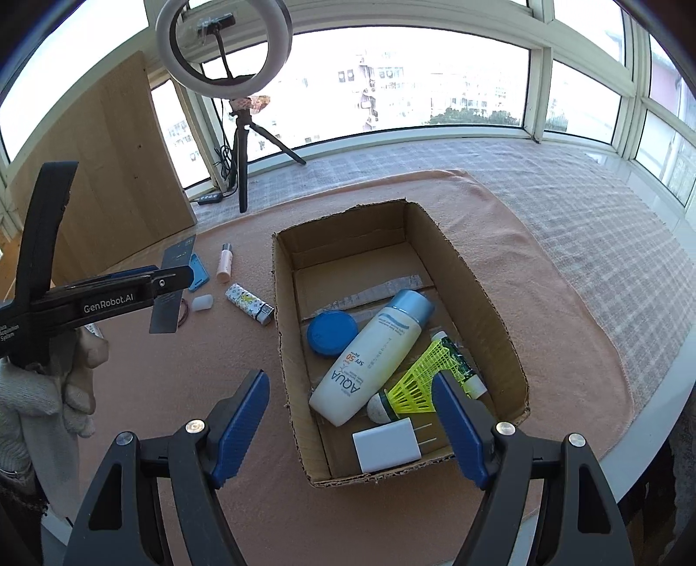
Q1. camera to pixel (435, 423) distance pls
I need it in centimetres. Round it. Say it as you would aloud.
A1. twenty centimetres

Q2. box visible? Reply YES or NO.
A2. YES

Q3. Estimate depth: pixel (397, 525). I need it in centimetres. Round it. Say it as you would aloud.
A3. sixteen centimetres

